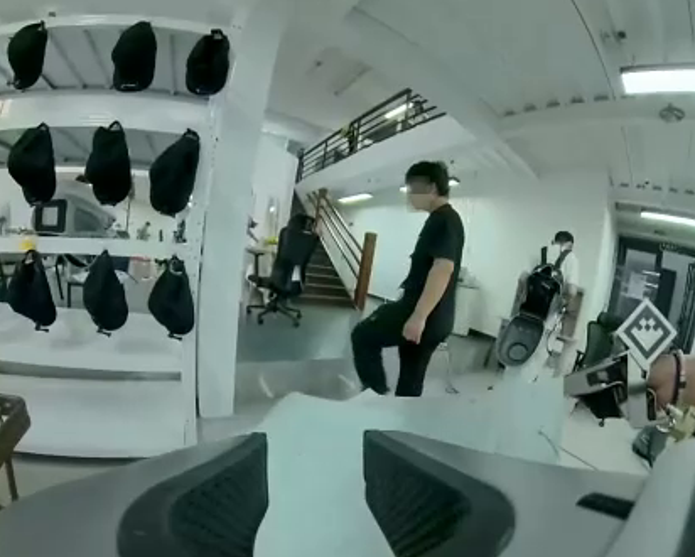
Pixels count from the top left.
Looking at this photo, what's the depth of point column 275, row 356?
Estimated at 5.7 ft.
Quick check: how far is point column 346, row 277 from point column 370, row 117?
I get 10.4 ft.
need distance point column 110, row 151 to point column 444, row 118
Best guess: 11.6 ft.
